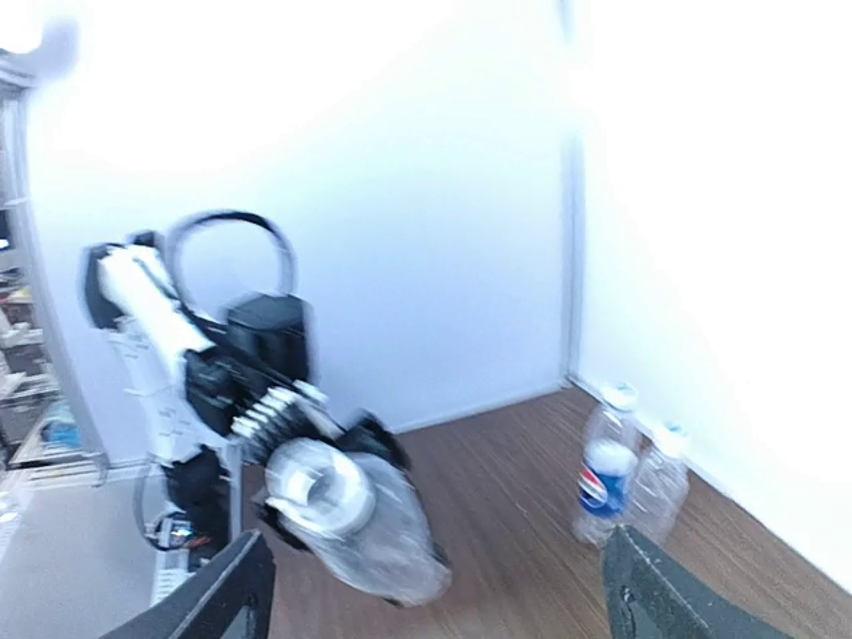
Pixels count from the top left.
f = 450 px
If the gripper's fingertips are the origin and the axes are the camera's (x right, y down, z forward), what are the bottle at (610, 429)'s coordinates in centimeters? [19.8, 7.2, 37.9]
